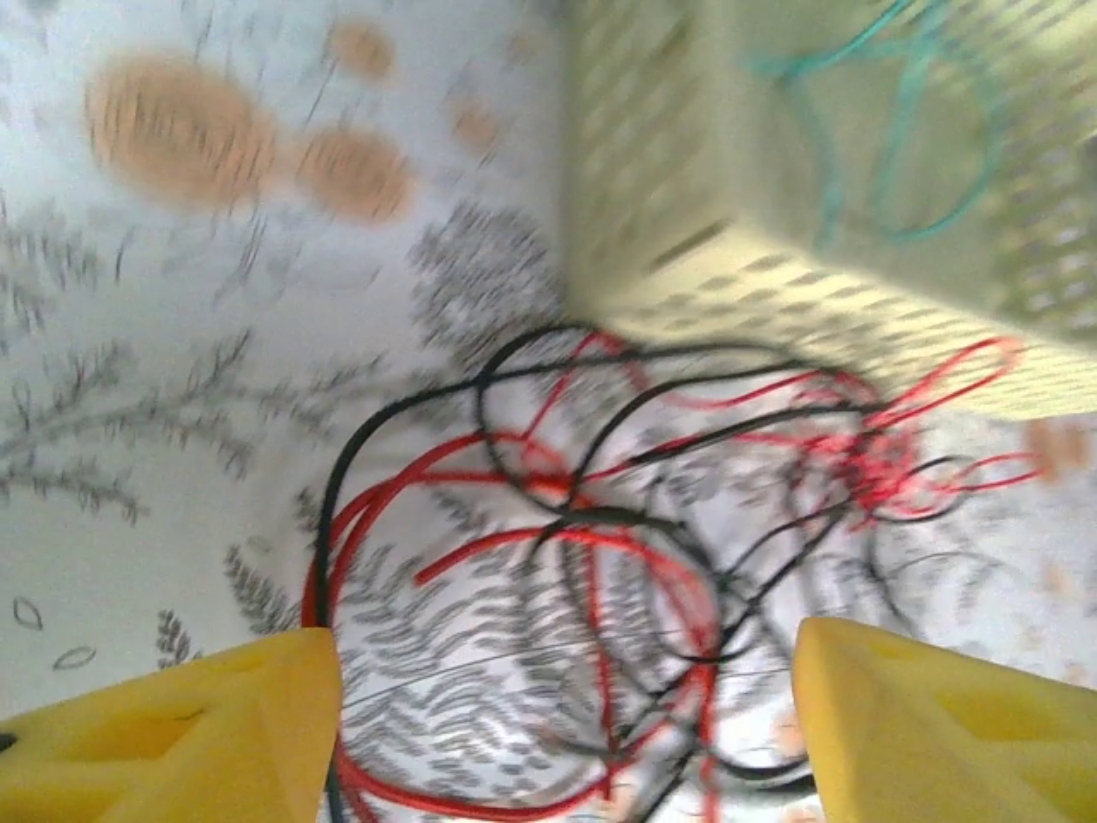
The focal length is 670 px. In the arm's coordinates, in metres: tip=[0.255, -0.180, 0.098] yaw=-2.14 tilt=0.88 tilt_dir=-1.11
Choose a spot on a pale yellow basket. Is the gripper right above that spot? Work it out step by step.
Pale yellow basket: at (695, 179)
Where the gripper would land: (385, 633)
Gap right in the picture ≈ 0.038 m
Gap up in the picture ≈ 0.094 m
Picture right, in the arm's axes = (cos(yaw), sin(yaw)) = (cos(-2.14), sin(-2.14)) = (-0.539, -0.842)
Picture up, in the arm's axes = (-sin(yaw), cos(yaw)) = (0.842, -0.539)
Move = gap right × picture right + gap up × picture up = 0.038 × (-0.539, -0.842) + 0.094 × (0.842, -0.539) = (0.059, -0.083) m
New position = tip + move = (0.255, -0.180) + (0.059, -0.083) = (0.314, -0.263) m
Length of the move = √(0.059² + (-0.083)²) = 0.102 m
Lined up (within 0.02 m)? 0.102 ≥ 0.02, so no
